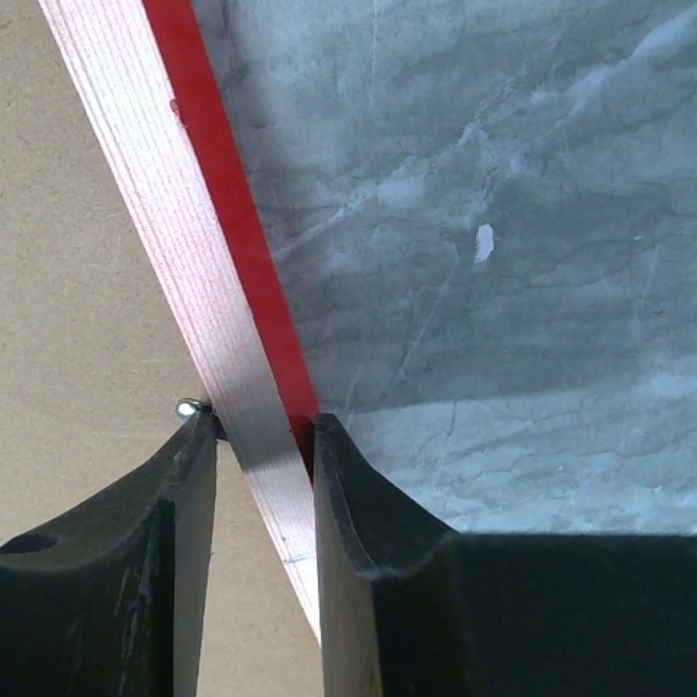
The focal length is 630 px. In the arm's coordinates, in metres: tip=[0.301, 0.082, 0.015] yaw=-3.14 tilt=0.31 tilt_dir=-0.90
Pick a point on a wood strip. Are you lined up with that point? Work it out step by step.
Wood strip: at (100, 29)
Spot straight below the gripper: (267, 421)
Error right in the image ≈ -0.029 m
Error up in the image ≈ 0.083 m
Image right, in the arm's axes = (cos(yaw), sin(yaw)) = (cos(-3.14), sin(-3.14)) = (-1.000, -0.002)
Image up, in the arm's axes = (-sin(yaw), cos(yaw)) = (0.002, -1.000)
Move = error right × image right + error up × image up = -0.029 × (-1.000, -0.002) + 0.083 × (0.002, -1.000) = (0.029, -0.083) m
New position = tip + move = (0.301, 0.082) + (0.029, -0.083) = (0.330, -0.001) m
Length of the move = √(0.029² + (-0.083)²) = 0.088 m
Lined up (within 0.02 m)? 0.088 ≥ 0.02, so no
